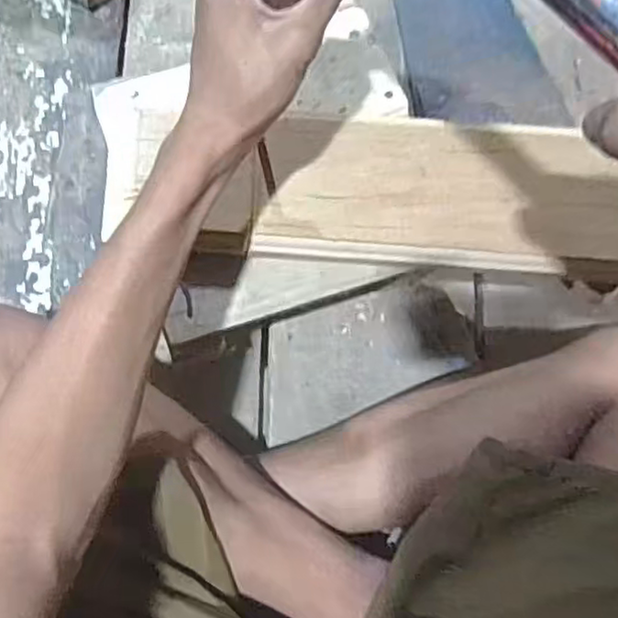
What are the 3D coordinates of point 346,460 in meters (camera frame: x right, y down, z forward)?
(0.022, 0.117, 0.536)

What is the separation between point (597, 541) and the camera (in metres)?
0.471

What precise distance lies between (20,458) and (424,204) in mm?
324

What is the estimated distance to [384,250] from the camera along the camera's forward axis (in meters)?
0.495

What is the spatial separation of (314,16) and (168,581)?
34.6cm

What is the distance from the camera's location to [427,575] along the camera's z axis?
1.610 ft

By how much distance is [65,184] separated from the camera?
609 millimetres

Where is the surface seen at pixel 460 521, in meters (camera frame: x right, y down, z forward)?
(0.096, 0.145, 0.494)

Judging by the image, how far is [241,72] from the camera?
1.100ft

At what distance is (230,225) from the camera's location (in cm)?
46.6

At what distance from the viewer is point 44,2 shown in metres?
0.629

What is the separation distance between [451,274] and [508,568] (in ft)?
0.877

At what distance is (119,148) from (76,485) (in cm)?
26.8

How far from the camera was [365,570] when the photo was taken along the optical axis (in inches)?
19.69

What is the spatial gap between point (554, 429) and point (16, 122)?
532 mm

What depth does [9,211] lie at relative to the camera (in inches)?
23.51

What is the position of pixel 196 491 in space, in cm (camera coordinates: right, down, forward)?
(-7.8, 12.2, 44.0)
